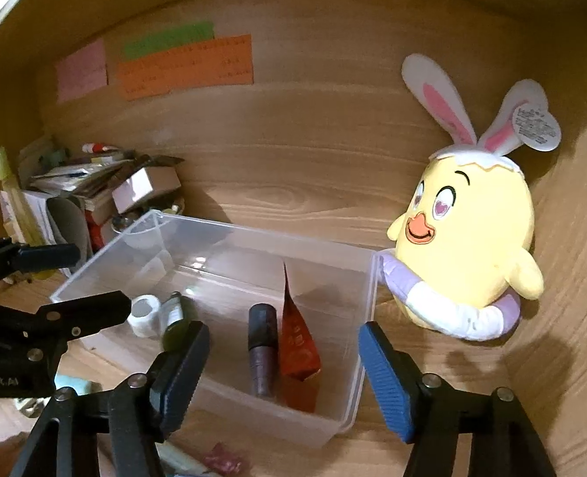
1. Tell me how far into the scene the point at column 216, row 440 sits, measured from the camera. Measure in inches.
6.2 inches.
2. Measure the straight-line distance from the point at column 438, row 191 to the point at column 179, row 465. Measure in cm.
29.0 centimetres.
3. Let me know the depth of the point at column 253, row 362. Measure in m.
0.197 metres.
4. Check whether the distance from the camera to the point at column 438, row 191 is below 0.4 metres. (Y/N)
Y.
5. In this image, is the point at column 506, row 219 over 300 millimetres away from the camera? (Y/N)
N.
